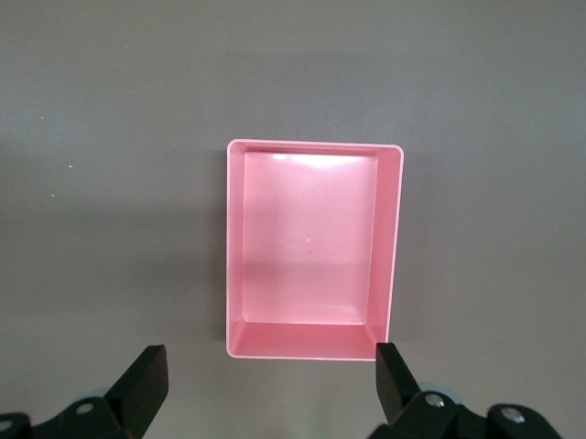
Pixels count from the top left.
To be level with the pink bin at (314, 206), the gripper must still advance 17 in.
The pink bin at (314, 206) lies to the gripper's right.
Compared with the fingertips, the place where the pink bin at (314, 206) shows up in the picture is higher.
